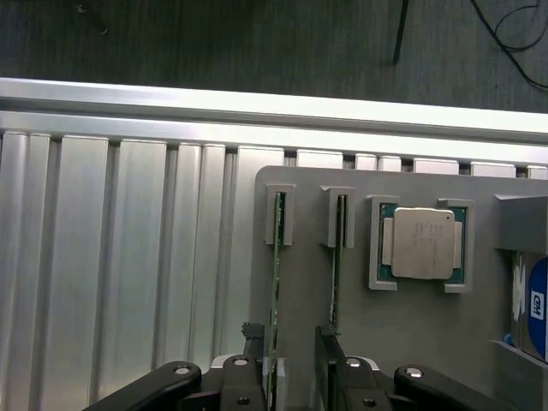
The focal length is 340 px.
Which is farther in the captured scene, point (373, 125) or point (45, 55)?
point (45, 55)

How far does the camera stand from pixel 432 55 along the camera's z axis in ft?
3.585

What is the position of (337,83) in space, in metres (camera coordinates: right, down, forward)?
(0.206, -0.404, 1.077)

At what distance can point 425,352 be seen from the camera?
216 mm

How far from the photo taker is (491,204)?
0.725 feet

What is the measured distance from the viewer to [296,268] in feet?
0.710

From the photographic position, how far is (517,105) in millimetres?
1095

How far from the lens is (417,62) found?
1089 mm

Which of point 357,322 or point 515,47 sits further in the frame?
point 515,47

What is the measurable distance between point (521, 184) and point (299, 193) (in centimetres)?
14.9

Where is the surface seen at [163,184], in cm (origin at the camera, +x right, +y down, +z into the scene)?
(-7.3, -1.7, 22.4)

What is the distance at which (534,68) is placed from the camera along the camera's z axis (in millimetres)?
1104

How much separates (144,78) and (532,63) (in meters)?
1.270

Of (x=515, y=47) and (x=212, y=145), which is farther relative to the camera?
(x=515, y=47)

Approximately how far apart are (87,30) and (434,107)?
3.963ft

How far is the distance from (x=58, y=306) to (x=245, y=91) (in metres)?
0.960

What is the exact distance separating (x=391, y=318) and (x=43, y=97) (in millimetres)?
272

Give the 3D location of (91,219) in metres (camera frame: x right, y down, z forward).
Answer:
(-0.120, 0.007, 0.221)

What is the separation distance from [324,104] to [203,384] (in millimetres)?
188

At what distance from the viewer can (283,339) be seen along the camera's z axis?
8.44 inches

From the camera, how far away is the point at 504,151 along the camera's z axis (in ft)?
0.754
